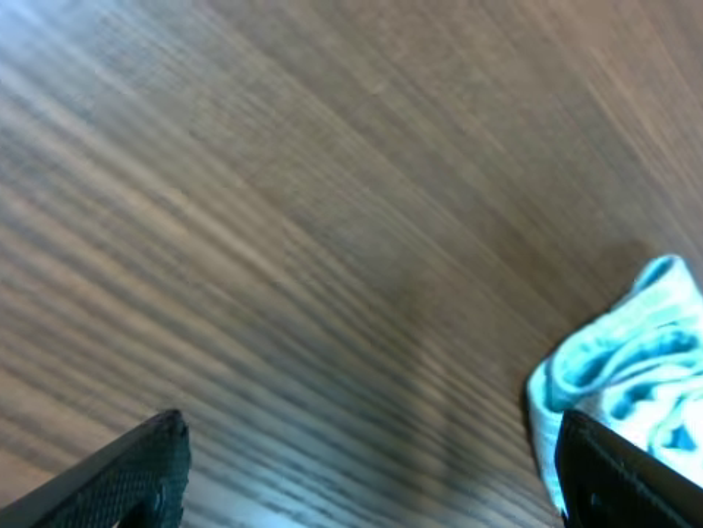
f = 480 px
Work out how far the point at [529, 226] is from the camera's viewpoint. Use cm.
20.0 cm, roughly.
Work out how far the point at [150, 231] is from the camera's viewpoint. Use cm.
15.5 cm, roughly.
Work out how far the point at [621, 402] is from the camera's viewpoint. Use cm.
19.3 cm, roughly.
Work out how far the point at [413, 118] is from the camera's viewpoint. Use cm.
17.3 cm, roughly.
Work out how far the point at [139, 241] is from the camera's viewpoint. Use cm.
15.4 cm, roughly.
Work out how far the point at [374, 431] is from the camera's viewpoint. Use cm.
19.9 cm, roughly.
